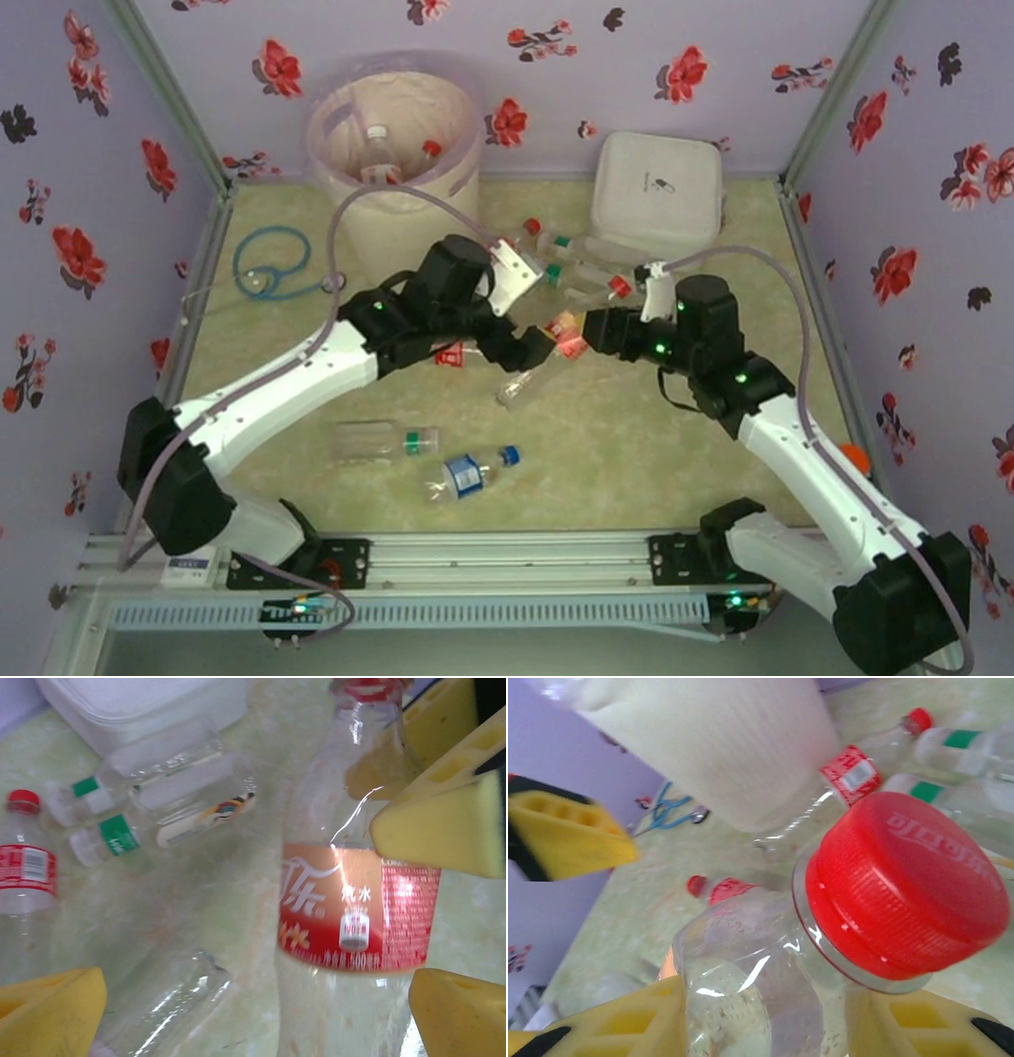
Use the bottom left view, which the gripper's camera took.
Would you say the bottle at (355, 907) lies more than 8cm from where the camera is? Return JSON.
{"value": true}
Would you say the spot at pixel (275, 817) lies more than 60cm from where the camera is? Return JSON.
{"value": false}
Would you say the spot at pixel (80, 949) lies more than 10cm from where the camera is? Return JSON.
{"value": true}
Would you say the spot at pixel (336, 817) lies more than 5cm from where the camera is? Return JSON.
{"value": true}
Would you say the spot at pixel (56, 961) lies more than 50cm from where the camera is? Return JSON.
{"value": false}
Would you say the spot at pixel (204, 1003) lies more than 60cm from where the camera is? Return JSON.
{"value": false}
